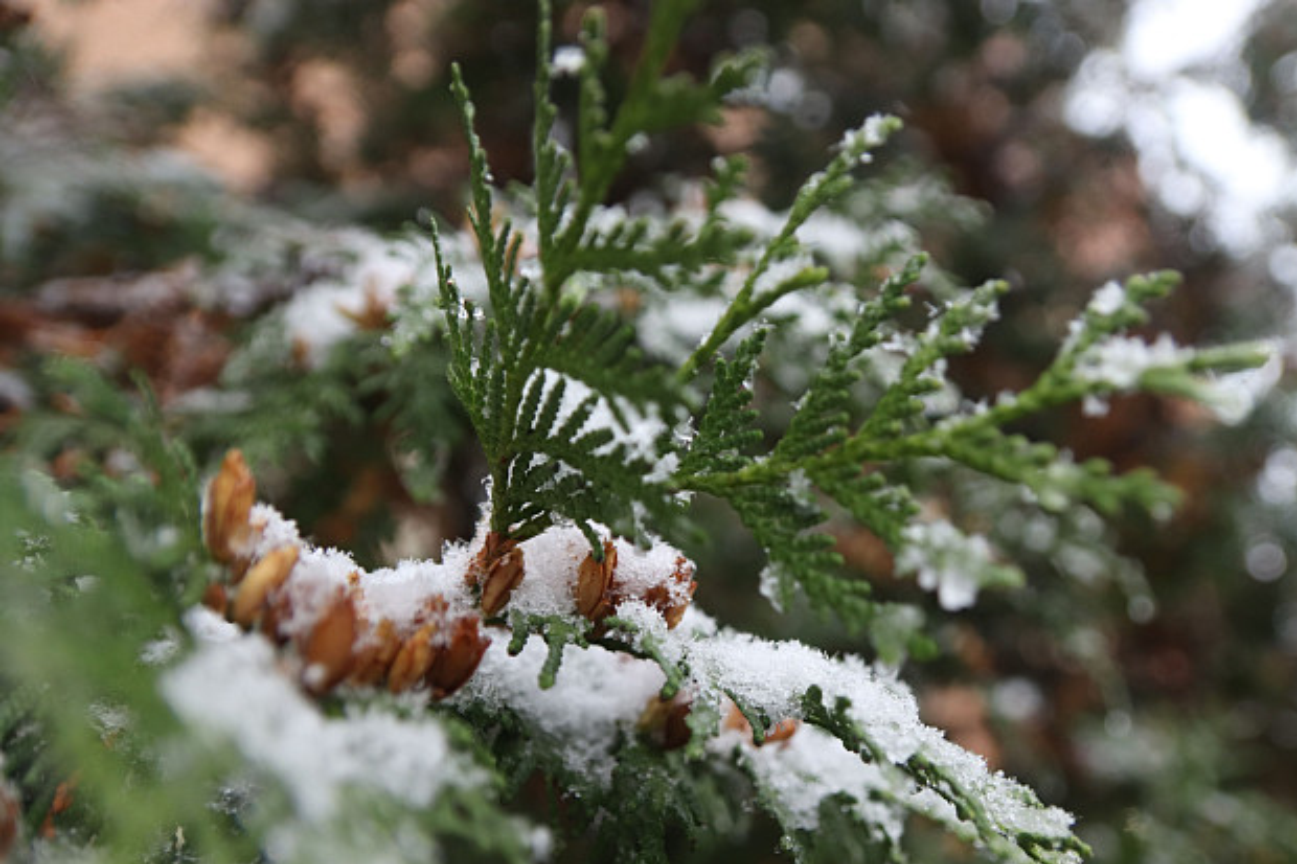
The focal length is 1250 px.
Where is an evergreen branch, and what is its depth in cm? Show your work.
Pixel: (785, 239)
Edge pixels: (685, 381), (883, 116)
Size in the image = √((883 - 685)² + (381 - 116)²) = 331 px
True size ≈ 5.2 cm
Depth = focal length · true size / size in the image = 1250 · 5.2 / 331 = 19.6 cm
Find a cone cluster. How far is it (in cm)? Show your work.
Pixel: (342, 616)
Edge pixels: (203, 532), (459, 687)
Size in the image = √((459 - 203)² + (687 - 532)²) = 299 px
True size ≈ 4.2 cm
Depth = focal length · true size / size in the image = 1250 · 4.2 / 299 = 17.6 cm
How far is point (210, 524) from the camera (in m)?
0.17
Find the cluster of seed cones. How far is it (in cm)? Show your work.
Pixel: (429, 614)
Edge pixels: (212, 588), (680, 614)
Size in the image = √((680 - 212)² + (614 - 588)²) = 469 px
True size ≈ 6.7 cm
Depth = focal length · true size / size in the image = 1250 · 6.7 / 469 = 17.9 cm
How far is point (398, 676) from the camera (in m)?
0.18
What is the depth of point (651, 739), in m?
0.20
